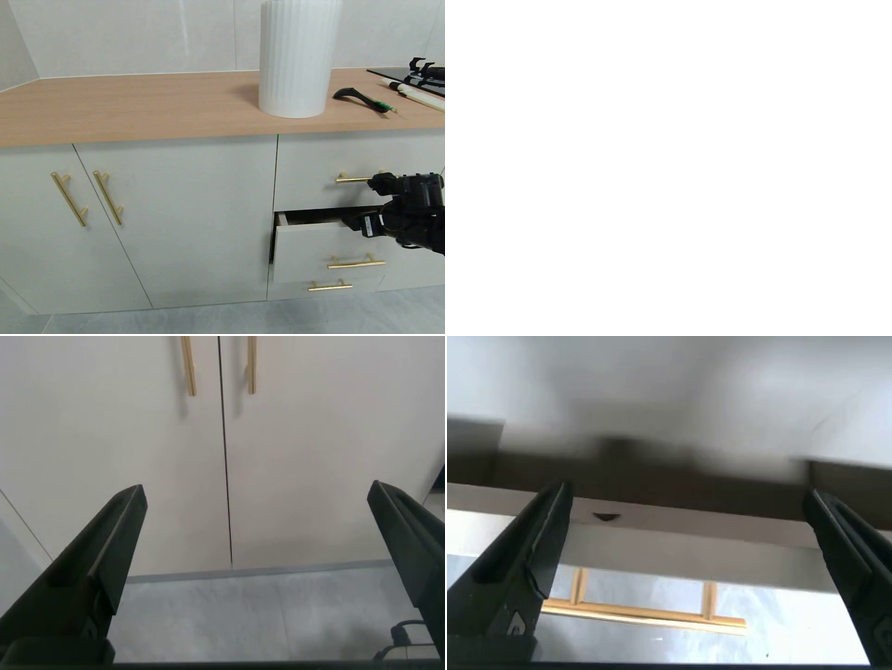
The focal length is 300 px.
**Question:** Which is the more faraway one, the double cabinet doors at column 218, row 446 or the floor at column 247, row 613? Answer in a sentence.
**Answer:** The floor is further away.

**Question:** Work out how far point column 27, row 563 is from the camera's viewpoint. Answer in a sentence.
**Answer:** I'd say 63.3 centimeters.

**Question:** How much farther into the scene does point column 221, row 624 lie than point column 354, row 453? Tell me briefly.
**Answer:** 21.4 centimeters.

